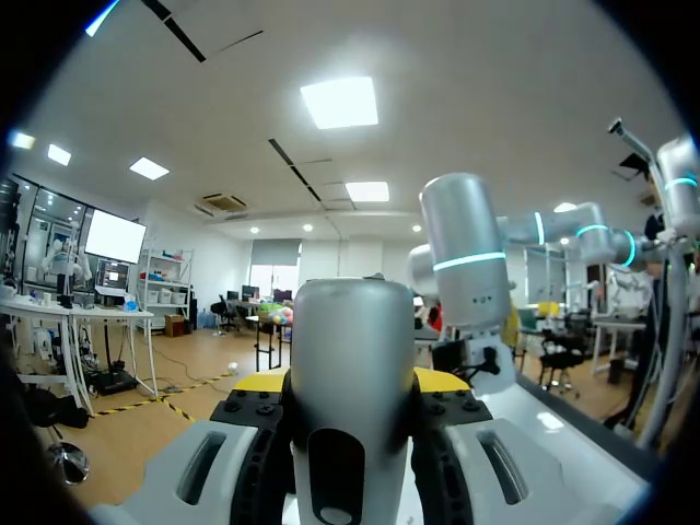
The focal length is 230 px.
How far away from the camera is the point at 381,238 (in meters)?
5.17

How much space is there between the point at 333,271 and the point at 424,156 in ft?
11.06

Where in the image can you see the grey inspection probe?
(350, 328)

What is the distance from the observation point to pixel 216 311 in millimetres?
4166

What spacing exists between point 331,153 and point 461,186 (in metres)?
2.60

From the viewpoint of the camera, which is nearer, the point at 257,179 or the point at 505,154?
the point at 505,154

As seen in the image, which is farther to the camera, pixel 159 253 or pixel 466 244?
pixel 159 253

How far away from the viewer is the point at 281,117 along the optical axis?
1.80 m

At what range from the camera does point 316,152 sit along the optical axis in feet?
8.00

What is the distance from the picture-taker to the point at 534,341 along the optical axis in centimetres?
260.9

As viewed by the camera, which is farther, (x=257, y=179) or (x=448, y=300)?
(x=257, y=179)

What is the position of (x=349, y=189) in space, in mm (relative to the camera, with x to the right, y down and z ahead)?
(-91, -1217, 3338)

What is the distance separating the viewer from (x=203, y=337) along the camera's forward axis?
3.64 metres

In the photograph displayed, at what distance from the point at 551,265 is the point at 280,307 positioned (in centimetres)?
515.0

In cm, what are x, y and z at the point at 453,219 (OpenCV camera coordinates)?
(11.4, -6.0, 24.9)

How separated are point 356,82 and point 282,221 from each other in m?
3.54

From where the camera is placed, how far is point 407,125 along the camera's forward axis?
1915 mm

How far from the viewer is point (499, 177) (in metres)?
2.53
